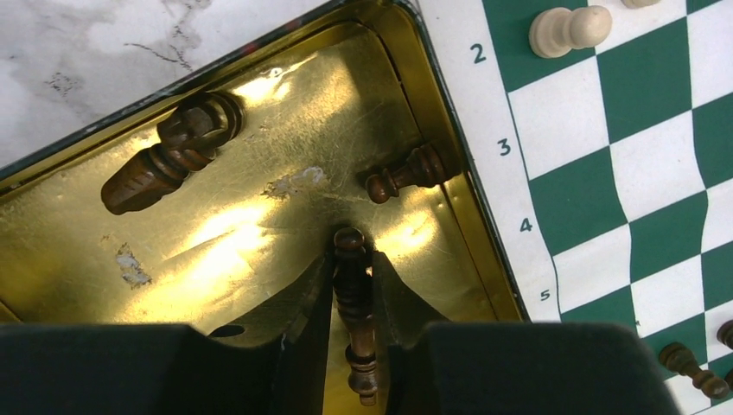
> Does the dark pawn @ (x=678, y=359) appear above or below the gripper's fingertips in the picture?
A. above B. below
B
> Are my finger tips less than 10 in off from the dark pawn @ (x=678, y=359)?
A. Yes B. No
A
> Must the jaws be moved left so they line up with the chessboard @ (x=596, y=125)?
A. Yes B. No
B
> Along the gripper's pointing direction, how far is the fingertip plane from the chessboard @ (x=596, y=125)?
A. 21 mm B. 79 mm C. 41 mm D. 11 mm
C
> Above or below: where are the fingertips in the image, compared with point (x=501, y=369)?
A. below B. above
B
